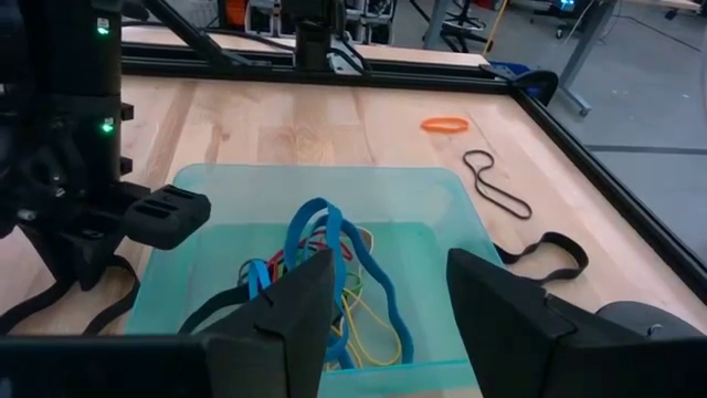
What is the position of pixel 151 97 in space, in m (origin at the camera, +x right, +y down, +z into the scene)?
(-0.278, -0.141, 0.485)

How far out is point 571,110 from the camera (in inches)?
105.66

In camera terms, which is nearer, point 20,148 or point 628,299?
point 20,148

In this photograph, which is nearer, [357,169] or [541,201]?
[357,169]

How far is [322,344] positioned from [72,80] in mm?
215

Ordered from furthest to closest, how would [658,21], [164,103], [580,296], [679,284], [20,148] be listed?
[658,21] → [164,103] → [679,284] → [580,296] → [20,148]

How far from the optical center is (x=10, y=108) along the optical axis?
19.0 centimetres

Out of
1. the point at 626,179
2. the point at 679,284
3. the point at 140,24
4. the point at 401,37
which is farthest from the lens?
the point at 401,37

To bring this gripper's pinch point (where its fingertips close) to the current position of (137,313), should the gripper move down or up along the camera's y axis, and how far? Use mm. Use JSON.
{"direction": "down", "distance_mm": 48}

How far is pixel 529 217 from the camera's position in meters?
0.413

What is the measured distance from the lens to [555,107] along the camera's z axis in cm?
268.8

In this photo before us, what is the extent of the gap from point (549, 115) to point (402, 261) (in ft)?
1.361

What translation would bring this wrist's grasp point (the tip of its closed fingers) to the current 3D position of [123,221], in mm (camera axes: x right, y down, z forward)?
(-154, -6, 110)

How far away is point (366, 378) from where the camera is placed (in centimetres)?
21.2

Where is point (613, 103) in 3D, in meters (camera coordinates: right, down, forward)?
(2.093, -0.793, 2.866)

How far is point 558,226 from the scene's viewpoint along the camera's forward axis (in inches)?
16.09

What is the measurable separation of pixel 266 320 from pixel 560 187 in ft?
1.625

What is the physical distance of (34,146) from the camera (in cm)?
19.4

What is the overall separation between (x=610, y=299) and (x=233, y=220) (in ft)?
1.218

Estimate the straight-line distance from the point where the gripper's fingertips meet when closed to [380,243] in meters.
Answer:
0.246

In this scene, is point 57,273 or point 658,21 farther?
point 658,21

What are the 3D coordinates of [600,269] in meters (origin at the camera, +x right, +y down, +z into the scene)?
(0.255, 0.070, 0.369)

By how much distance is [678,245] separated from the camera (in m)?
0.392

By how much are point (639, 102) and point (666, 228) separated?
335.4 cm

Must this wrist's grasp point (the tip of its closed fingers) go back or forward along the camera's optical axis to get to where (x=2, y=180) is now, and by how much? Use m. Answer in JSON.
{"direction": "forward", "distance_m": 0.076}

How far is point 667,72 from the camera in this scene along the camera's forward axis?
3.610m

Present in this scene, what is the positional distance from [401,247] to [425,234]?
0.033 meters
